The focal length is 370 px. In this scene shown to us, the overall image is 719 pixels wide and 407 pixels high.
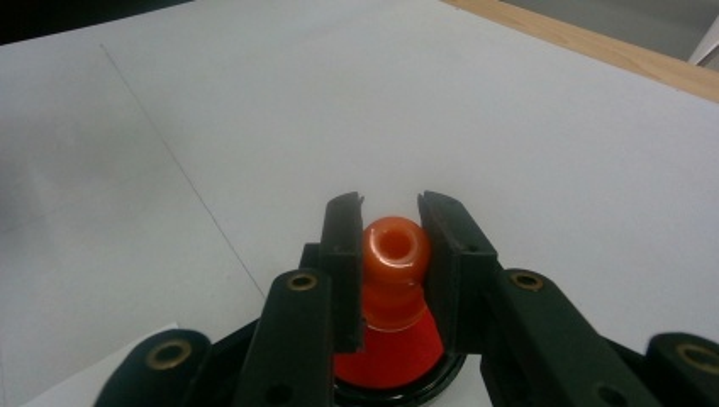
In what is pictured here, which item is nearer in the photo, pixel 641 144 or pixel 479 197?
pixel 479 197

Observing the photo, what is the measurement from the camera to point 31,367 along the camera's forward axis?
13.5 centimetres

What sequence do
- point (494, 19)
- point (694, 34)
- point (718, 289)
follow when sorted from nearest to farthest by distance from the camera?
point (718, 289) < point (494, 19) < point (694, 34)

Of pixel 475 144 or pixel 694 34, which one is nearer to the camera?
pixel 475 144

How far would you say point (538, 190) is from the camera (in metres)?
0.189

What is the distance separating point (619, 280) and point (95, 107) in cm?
32.2

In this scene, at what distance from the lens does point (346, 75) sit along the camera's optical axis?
0.273 m

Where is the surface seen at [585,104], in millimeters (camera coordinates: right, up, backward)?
(151, 66, -241)

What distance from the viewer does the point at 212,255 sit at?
16.7 cm

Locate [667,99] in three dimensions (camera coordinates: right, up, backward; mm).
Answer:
(206, 70, -244)

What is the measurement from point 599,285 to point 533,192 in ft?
0.182

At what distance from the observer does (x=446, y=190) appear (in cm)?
19.1

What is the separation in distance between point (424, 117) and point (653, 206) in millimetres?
130

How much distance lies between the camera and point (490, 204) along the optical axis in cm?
18.3

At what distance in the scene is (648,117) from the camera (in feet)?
0.755

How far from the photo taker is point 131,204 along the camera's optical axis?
190mm

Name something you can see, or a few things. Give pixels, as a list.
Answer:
- red spout (392, 246)

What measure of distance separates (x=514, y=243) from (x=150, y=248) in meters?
0.168
